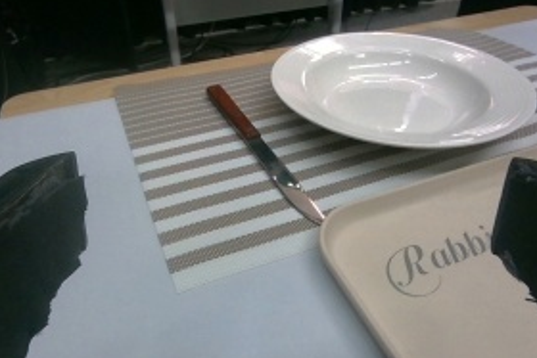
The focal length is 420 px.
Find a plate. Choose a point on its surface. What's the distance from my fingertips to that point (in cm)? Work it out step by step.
Where the fingertips would meet: pixel (286, 163), depth: about 11.2 cm
Plate: pixel (403, 90), depth: about 39.3 cm
Ahead = object depth - fingertip depth = 39.3 - 11.2 = 28.1 cm
Right of the fingertips: about 13.5 cm
Down from the fingertips: about -6.3 cm
Straight-line distance = sqrt(ahead^2 + right^2 + down^2) = sqrt(28.1^2 + 13.5^2 + (-6.3)^2) = 31.8 cm
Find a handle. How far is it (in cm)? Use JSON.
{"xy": [225, 104], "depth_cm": 37.8}
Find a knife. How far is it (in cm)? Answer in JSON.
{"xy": [284, 179], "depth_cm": 30.1}
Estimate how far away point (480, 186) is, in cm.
28.5
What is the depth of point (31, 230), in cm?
7.3
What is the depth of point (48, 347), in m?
0.205
